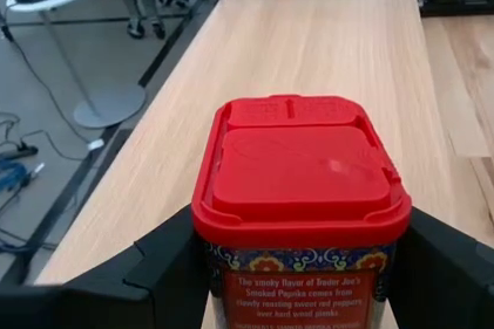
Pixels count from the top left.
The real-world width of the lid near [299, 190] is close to 4.4 centimeters.
